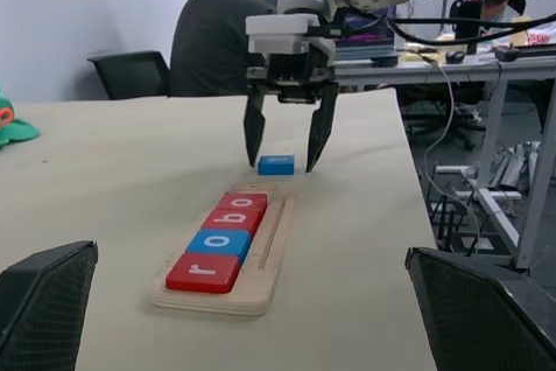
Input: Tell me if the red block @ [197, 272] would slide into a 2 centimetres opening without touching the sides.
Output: No.
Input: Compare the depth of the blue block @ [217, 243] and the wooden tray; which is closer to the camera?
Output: The wooden tray.
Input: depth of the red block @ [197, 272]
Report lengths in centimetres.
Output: 22.5 centimetres.
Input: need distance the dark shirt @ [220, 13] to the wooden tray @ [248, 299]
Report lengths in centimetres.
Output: 95.0 centimetres.
